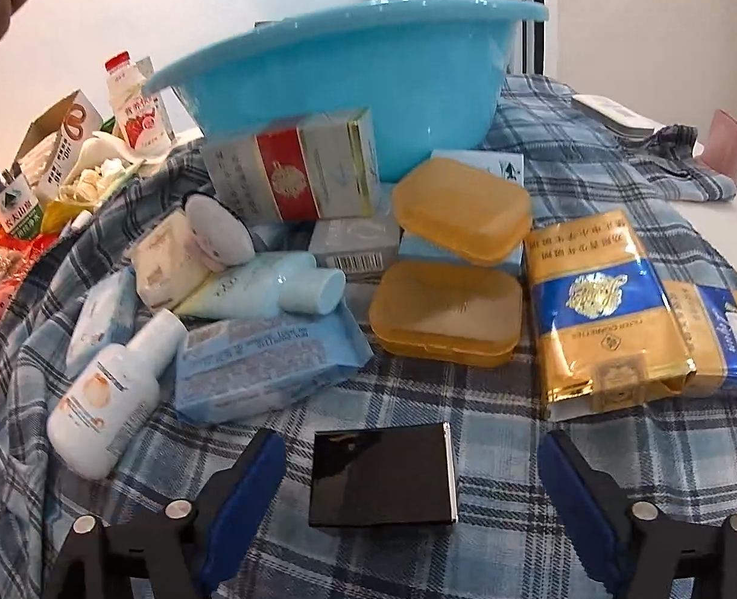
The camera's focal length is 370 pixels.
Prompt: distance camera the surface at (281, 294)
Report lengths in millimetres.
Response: 157 millimetres.

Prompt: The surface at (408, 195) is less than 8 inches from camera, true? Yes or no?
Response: Yes.

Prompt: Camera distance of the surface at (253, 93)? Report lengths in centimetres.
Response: 16.3 centimetres.

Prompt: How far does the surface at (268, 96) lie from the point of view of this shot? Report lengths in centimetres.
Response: 16.4 centimetres.

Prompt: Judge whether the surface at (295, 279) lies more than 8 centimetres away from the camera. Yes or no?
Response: Yes.

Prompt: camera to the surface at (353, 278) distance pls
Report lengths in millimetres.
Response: 180 millimetres.

